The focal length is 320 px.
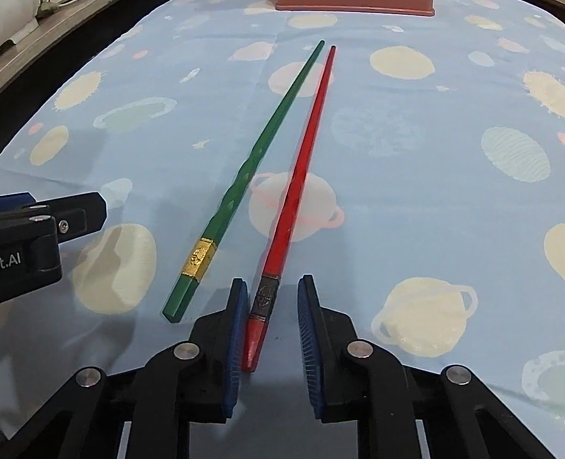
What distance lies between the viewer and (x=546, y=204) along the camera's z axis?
133mm

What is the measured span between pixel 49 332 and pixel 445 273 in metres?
0.19

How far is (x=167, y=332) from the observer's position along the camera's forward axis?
12.6cm

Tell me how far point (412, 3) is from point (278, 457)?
39.4 centimetres

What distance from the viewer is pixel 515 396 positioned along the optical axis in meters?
0.09

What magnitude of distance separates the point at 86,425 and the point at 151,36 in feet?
1.32

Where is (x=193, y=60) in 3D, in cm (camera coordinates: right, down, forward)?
(-8.0, -15.1, 25.7)

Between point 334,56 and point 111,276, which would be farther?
point 334,56

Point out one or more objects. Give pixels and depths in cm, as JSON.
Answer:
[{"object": "red chopstick", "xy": [299, 182], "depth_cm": 15.9}, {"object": "green chopstick", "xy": [251, 172], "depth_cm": 16.7}, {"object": "blue tablecloth", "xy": [456, 119], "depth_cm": 17.4}]

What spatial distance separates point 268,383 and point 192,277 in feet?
0.18

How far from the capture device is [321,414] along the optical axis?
67mm

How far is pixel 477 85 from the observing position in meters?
0.19

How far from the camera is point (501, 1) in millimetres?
318

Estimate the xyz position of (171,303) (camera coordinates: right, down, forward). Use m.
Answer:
(-0.047, 0.032, 0.130)

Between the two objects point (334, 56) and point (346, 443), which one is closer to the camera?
point (346, 443)

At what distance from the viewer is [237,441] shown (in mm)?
99

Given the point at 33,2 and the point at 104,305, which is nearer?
the point at 104,305

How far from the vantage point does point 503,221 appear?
0.435ft
